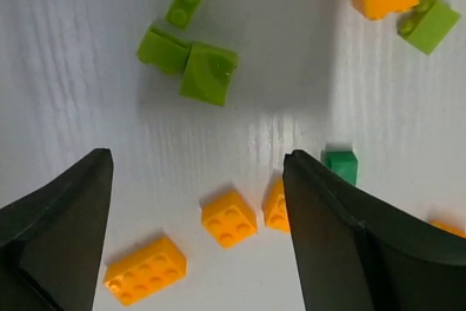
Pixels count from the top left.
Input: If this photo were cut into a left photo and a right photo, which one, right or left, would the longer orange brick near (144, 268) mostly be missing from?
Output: right
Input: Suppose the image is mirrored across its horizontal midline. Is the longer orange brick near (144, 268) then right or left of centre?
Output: left
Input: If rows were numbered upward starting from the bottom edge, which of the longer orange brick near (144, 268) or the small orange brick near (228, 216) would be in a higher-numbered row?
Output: the small orange brick
